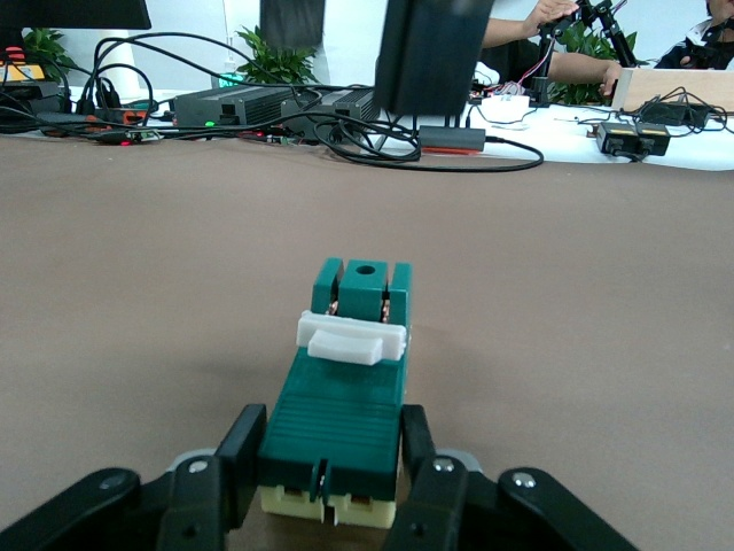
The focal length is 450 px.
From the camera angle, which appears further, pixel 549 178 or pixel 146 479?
pixel 549 178

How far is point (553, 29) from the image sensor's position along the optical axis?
43.03 inches

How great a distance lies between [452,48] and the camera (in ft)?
0.601

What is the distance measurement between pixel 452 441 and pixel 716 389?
0.435 ft

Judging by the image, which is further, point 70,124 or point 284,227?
point 70,124

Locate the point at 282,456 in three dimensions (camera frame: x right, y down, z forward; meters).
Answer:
(-0.026, 0.053, 0.134)

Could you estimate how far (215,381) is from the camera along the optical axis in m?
0.206

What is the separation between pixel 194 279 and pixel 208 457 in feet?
0.618

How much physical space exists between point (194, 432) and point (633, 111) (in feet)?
3.801

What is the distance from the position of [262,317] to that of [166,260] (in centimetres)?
10.8

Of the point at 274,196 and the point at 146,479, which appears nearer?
the point at 146,479

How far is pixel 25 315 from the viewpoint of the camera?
249 millimetres

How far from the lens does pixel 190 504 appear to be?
9.7 centimetres

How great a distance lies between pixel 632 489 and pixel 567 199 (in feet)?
1.123

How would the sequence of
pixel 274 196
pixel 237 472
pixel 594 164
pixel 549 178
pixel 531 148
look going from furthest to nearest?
pixel 531 148, pixel 594 164, pixel 549 178, pixel 274 196, pixel 237 472

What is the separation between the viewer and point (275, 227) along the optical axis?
1.202 ft

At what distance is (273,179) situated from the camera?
0.483 meters

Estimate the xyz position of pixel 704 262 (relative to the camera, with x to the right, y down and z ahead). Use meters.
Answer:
(0.245, -0.013, 0.323)

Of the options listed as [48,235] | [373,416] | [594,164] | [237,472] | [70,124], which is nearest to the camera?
[237,472]

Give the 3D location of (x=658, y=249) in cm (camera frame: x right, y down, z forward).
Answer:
(22.4, -2.4, 34.2)

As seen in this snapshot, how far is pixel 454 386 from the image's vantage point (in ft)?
0.673

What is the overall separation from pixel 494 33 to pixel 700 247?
3.645 feet

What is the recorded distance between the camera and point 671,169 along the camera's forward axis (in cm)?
55.5
